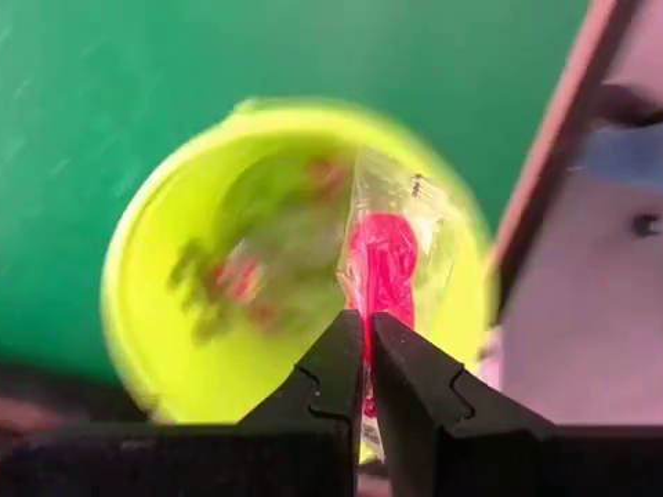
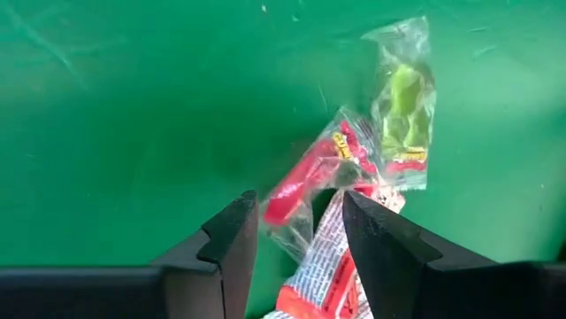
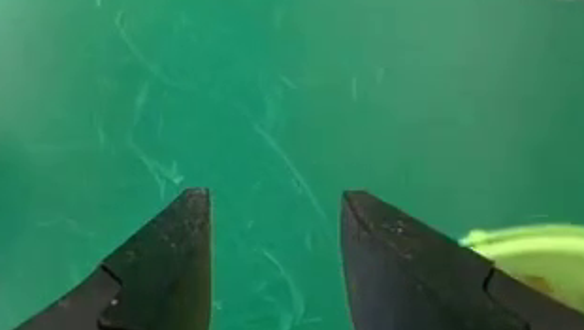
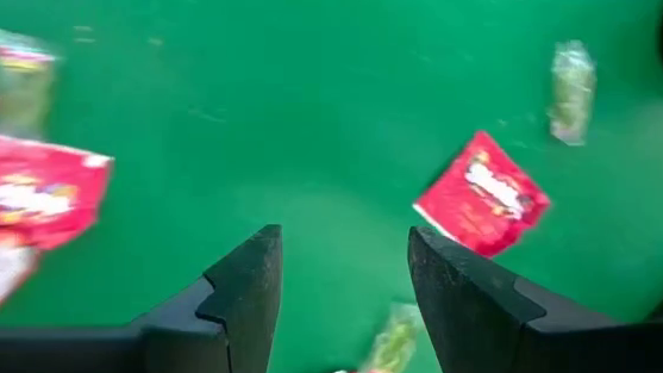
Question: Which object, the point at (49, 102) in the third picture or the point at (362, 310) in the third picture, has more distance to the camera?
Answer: point at (49, 102) in the third picture

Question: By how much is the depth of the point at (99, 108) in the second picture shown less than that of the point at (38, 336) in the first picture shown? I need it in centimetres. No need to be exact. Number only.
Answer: 19

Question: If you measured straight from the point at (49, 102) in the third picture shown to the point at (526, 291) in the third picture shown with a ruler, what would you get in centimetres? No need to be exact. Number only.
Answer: 35

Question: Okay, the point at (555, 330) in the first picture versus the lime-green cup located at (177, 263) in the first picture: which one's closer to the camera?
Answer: lime-green cup located at (177, 263) in the first picture

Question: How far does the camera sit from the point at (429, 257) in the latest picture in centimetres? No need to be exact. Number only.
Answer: 9

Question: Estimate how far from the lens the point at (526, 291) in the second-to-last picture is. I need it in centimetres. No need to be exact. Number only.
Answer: 7

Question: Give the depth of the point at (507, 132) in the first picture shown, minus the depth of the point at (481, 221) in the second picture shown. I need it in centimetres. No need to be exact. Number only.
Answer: 9

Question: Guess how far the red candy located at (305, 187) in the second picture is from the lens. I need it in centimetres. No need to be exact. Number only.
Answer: 12

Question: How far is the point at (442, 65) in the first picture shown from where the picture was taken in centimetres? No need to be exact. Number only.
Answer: 26

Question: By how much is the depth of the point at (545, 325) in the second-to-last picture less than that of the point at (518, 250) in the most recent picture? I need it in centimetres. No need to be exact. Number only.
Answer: 24

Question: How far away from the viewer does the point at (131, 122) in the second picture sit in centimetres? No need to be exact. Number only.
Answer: 11

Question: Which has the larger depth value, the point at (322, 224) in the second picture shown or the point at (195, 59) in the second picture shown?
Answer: point at (322, 224) in the second picture shown

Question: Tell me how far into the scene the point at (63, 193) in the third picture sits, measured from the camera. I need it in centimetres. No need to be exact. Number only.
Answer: 36

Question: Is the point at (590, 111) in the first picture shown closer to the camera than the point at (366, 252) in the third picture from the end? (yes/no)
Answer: No

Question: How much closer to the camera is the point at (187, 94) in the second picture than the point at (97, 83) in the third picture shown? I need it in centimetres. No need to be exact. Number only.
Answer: 26

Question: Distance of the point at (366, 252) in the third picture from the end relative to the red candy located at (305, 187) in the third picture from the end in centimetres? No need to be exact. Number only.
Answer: 4

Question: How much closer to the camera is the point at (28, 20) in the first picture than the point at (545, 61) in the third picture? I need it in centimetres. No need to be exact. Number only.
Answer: 8

